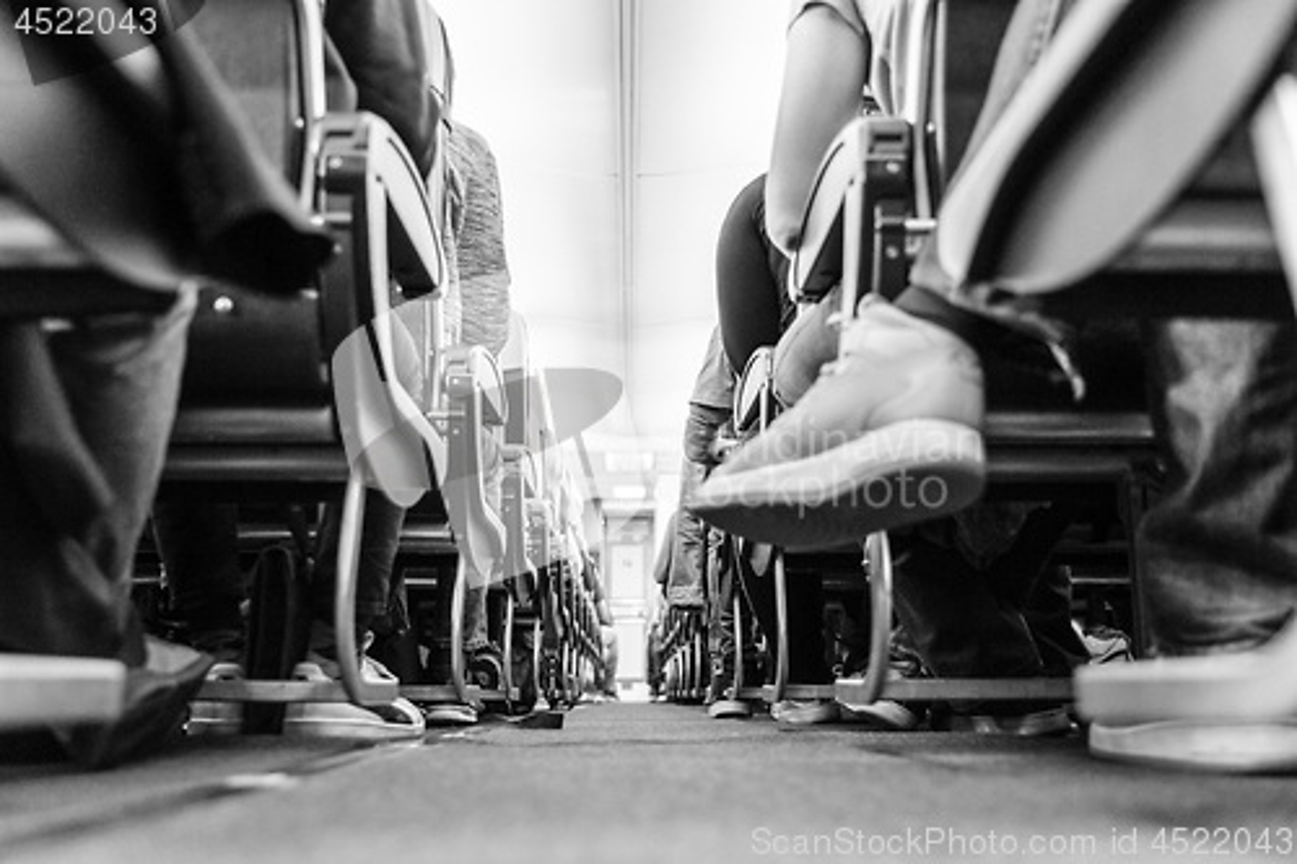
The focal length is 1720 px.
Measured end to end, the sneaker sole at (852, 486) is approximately 0.28 m.
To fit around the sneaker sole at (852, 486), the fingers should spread 0.09 m.
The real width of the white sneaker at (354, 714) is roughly 0.11 m.
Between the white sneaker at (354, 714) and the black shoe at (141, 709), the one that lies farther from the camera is the white sneaker.
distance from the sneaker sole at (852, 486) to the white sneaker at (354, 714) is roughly 0.96 m
